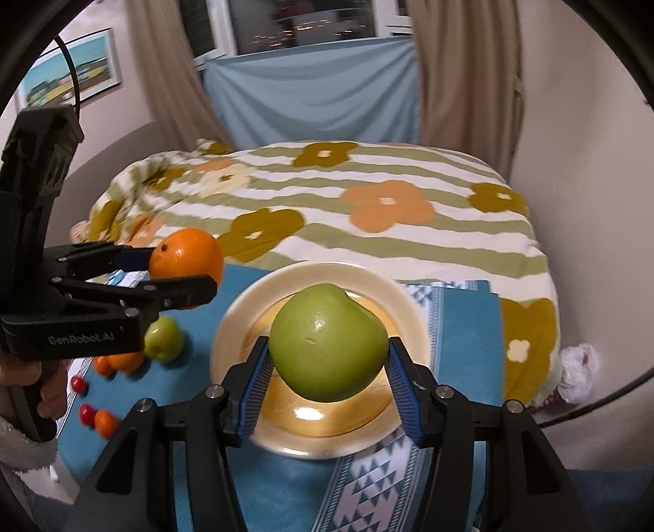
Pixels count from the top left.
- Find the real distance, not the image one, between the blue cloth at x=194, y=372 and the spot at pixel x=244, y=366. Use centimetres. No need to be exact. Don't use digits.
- twenty centimetres
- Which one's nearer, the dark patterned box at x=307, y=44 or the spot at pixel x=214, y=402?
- not in this picture
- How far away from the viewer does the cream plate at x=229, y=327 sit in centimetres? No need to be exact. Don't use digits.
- twenty-four centimetres
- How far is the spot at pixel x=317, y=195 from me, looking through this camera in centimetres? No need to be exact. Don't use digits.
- seventy-eight centimetres
